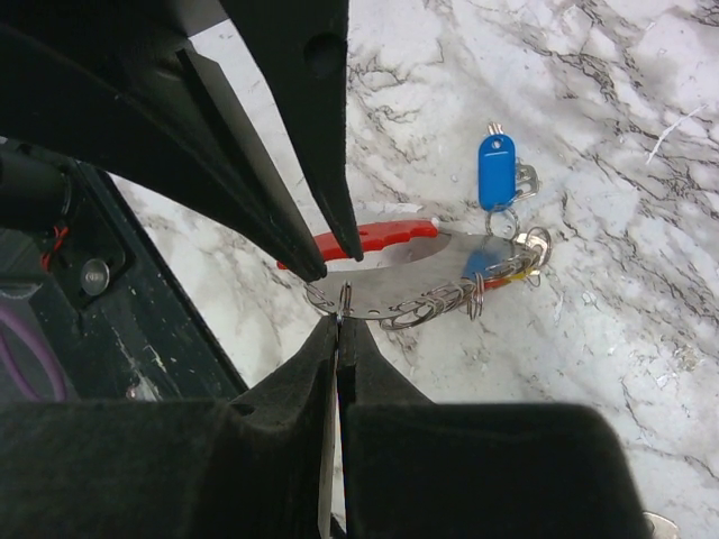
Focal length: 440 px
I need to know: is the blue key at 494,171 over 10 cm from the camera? Yes.
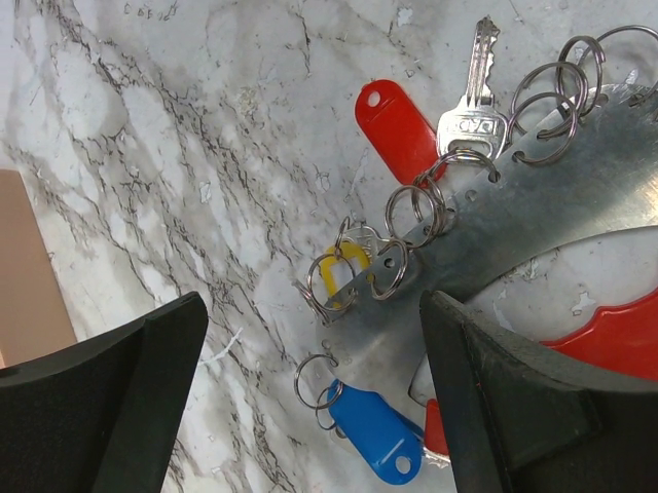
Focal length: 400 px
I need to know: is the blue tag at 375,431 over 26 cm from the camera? No.
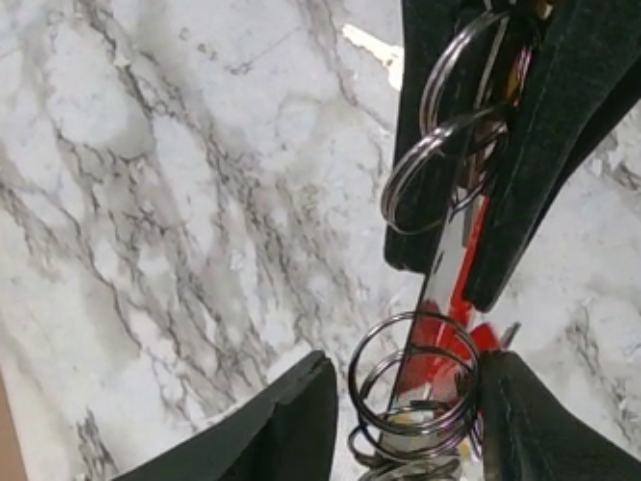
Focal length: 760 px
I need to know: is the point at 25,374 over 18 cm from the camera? Yes.
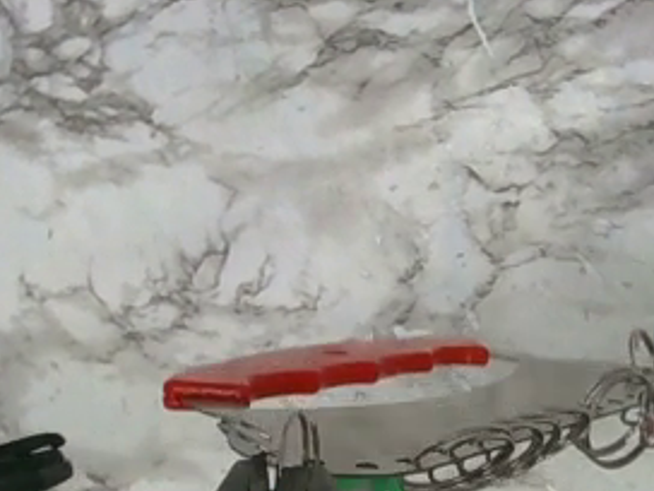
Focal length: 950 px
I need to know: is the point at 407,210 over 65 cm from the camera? No.
